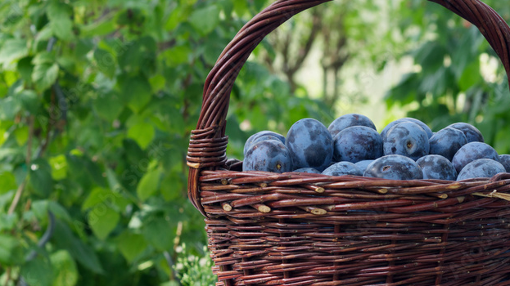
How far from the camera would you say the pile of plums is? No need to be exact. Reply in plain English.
Its depth is about 77 cm.
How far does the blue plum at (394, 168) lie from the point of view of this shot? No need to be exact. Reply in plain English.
71 cm.
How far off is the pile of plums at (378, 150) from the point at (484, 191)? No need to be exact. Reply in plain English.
About 11 cm apart.
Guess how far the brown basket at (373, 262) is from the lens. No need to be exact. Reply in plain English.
That's 71 cm.
